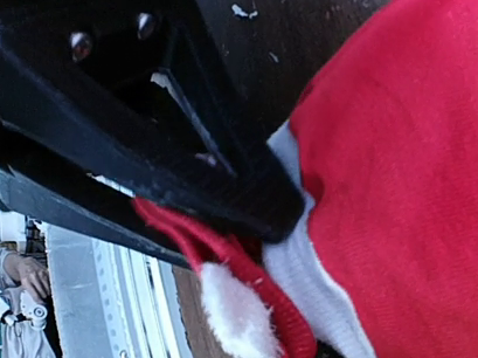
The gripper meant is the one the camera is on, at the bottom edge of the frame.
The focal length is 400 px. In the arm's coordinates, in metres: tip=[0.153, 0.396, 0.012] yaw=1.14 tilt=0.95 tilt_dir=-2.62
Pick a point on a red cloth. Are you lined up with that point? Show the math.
Red cloth: at (476, 135)
Spot straight below the gripper: (303, 348)
Error right in the image: about 0.046 m
Error up in the image: about 0.052 m
Image right, in the arm's axes = (cos(yaw), sin(yaw)) = (cos(1.14), sin(1.14)) = (0.418, 0.909)
Image up, in the arm's axes = (-sin(yaw), cos(yaw)) = (-0.909, 0.418)
Move = error right * image right + error up * image up = 0.046 * (0.418, 0.909) + 0.052 * (-0.909, 0.418) = (-0.028, 0.064) m
Target = tip + move = (0.153, 0.396) + (-0.028, 0.064) = (0.125, 0.460) m
Distance to move = sqrt((-0.028)^2 + 0.064^2) = 0.070 m
Lined up (within 0.02 m)? 0.070 >= 0.02, so no
